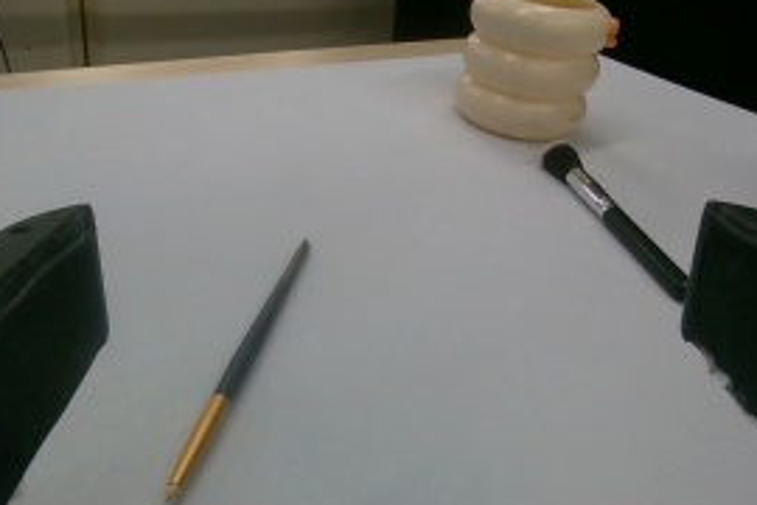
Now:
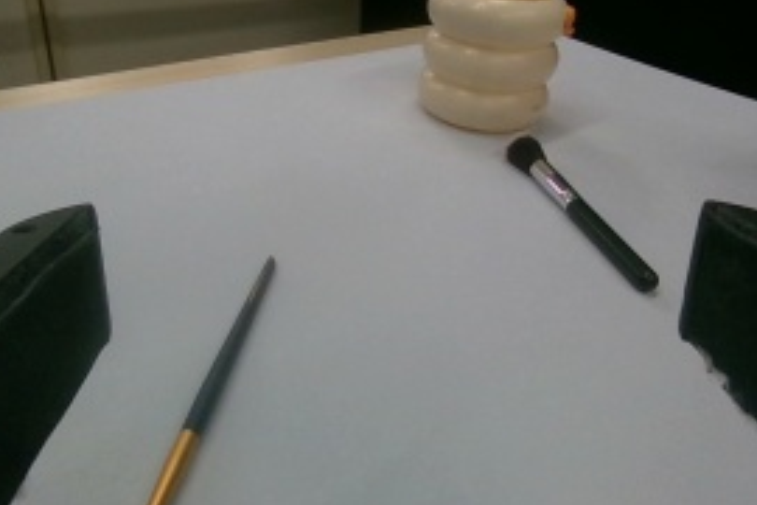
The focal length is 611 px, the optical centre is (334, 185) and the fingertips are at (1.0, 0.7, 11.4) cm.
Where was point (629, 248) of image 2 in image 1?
[666, 257]
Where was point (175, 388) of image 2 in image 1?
[200, 362]
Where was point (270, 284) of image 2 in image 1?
[304, 266]
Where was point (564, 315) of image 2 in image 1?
[598, 317]
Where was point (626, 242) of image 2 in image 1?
[663, 251]
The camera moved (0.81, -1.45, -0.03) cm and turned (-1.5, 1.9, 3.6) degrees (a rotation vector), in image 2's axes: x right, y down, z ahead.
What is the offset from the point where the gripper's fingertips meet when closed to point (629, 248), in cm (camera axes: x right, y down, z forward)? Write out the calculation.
Match in image 1: (666, 257)
Lens distortion: small
Without the rotation = (666, 257) rotated by (1.5, -1.9, -3.6) degrees = (643, 220)
Parallax in y = 220 - 248 = -28 px
Pixels from centre = 220 - 185 = 35 px
Depth = (focal length * move down - pixels from centre * move ahead) / parallax = (611 * (-1.45) - 35 * (-0.03)) / (-28) = (-885.95 - (-1.05)) / (-28) = -884.9 / (-28) = 31.6 cm
Right of the camera = (x - centre x) * depth / focal length = (629 - 334) * 31.6 / 611 = 15.3 cm
Down from the camera = (y - centre y) * depth / focal length = (248 - 185) * 31.6 / 611 = 3.3 cm
From the fingertips = (right, down, depth) - fingertips = (15.3, 3.3, 31.6) - (1.0, 0.7, 11.4) = (14.3, 2.6, 20.2) cm
Would closing now pinch that exact spot? no
